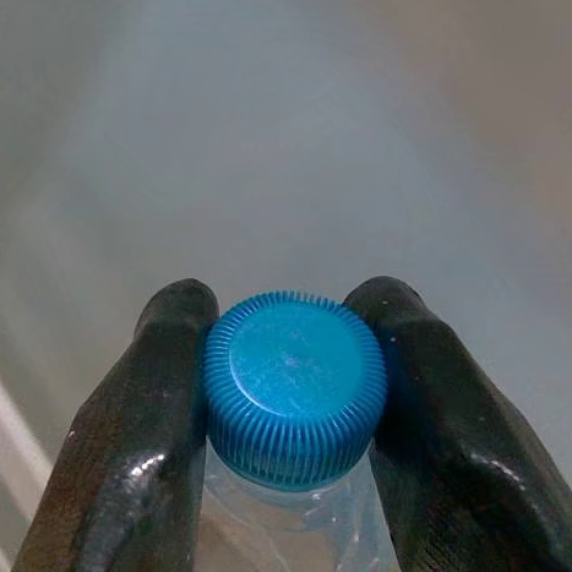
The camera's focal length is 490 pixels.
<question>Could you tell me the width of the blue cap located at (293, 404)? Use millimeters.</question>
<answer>26 millimeters</answer>
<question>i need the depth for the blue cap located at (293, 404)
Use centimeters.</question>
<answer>6.9 centimeters</answer>
